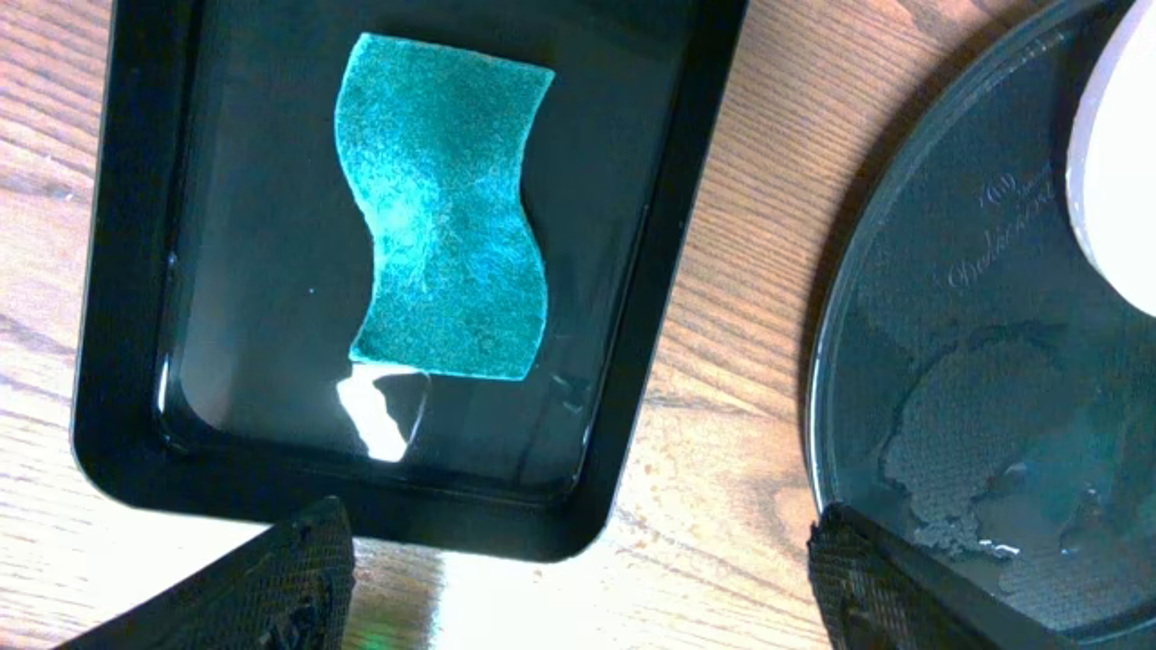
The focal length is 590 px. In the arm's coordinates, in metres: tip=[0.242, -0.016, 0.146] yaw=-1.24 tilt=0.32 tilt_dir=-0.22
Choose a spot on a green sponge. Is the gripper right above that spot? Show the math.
Green sponge: at (439, 102)
Where the gripper would land: (521, 353)
Gap right in the picture ≈ -0.027 m
Gap up in the picture ≈ 0.088 m
Picture right, in the arm's axes = (cos(yaw), sin(yaw)) = (cos(-1.24), sin(-1.24)) = (0.325, -0.946)
Picture up, in the arm's axes = (-sin(yaw), cos(yaw)) = (0.946, 0.325)
Move = gap right × picture right + gap up × picture up = -0.027 × (0.325, -0.946) + 0.088 × (0.946, 0.325) = (0.074, 0.054) m
Target = tip + move = (0.242, -0.016) + (0.074, 0.054) = (0.316, 0.038) m
Length of the move = √(0.074² + 0.054²) = 0.092 m
Lined up (within 0.02 m)? 0.092 ≥ 0.02, so no
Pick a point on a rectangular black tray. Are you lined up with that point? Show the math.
Rectangular black tray: at (230, 262)
Where the gripper would land: (521, 353)
Gap right in the picture ≈ -0.108 m
Gap up in the picture ≈ 0.033 m
Picture right, in the arm's axes = (cos(yaw), sin(yaw)) = (cos(-1.24), sin(-1.24)) = (0.325, -0.946)
Picture up, in the arm's axes = (-sin(yaw), cos(yaw)) = (0.946, 0.325)
Move = gap right × picture right + gap up × picture up = -0.108 × (0.325, -0.946) + 0.033 × (0.946, 0.325) = (-0.004, 0.113) m
Target = tip + move = (0.242, -0.016) + (-0.004, 0.113) = (0.238, 0.097) m
Length of the move = √((-0.004)² + 0.113²) = 0.113 m
Lined up (within 0.02 m)? 0.113 ≥ 0.02, so no
